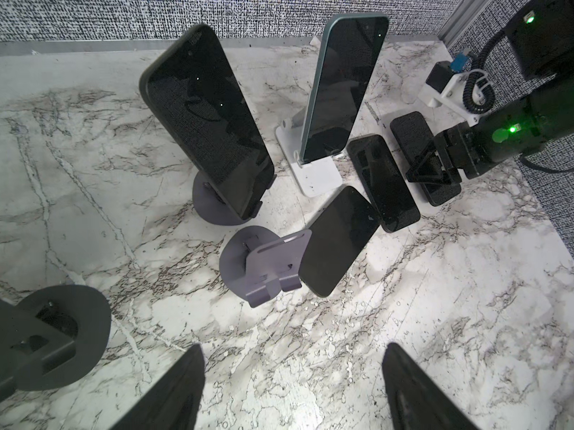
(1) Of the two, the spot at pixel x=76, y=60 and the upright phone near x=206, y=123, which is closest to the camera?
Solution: the upright phone near x=206, y=123
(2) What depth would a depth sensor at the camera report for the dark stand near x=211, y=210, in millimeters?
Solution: 296 mm
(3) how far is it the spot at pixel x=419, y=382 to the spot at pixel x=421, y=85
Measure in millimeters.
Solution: 555 mm
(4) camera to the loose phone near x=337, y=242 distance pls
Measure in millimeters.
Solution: 317 mm
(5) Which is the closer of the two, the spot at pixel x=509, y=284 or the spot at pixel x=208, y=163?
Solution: the spot at pixel x=208, y=163
